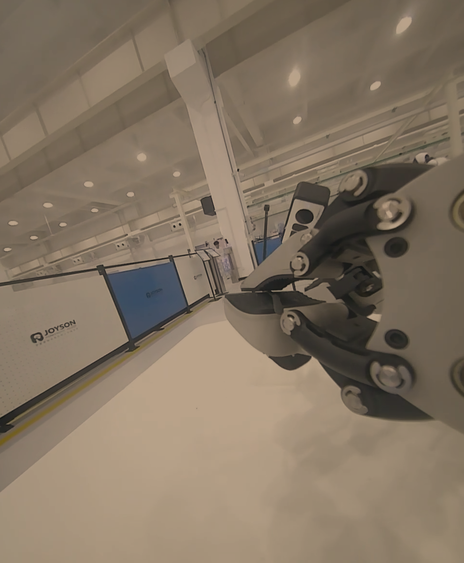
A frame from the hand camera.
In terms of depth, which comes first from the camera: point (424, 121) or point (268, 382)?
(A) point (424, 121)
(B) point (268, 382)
(B) point (268, 382)
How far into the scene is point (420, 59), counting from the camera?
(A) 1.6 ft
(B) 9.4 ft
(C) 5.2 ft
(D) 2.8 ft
(B) 9.4 ft
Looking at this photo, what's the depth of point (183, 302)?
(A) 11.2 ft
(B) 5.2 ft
(A) 11.2 ft
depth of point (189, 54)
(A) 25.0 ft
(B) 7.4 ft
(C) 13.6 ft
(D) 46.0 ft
(B) 7.4 ft
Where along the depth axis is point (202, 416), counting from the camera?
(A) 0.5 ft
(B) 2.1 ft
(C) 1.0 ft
(C) 1.0 ft
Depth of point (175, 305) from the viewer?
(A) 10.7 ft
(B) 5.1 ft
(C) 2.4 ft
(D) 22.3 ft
(A) 10.7 ft
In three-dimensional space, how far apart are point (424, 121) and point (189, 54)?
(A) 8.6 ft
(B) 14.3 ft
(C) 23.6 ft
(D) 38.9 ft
(B) 14.3 ft
